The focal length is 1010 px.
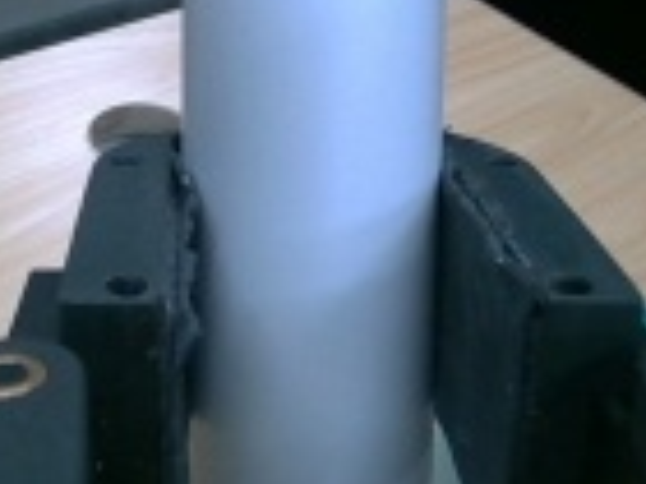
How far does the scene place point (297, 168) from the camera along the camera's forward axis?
0.090 metres

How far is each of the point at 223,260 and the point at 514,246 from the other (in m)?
0.027

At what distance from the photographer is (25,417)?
0.065 meters

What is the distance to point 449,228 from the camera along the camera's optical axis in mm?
96

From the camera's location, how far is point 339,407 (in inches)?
3.72

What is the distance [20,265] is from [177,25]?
193 mm

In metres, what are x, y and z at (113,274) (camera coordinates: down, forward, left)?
(0.003, 0.078, 0.017)

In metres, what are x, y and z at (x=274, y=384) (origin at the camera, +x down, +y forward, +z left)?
(0.013, 0.094, 0.005)

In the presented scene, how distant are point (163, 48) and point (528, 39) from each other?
0.684 ft

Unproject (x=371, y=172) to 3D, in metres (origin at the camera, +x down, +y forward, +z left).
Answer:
(-0.006, 0.092, -0.004)

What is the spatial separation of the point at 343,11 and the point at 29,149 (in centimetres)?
36.2

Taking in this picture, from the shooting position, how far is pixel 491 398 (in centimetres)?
8.6

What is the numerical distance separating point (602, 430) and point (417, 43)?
3.7cm

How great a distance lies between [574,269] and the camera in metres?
0.082

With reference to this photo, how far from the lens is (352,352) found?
0.094m

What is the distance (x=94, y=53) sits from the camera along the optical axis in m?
0.490

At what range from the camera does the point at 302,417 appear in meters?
0.094
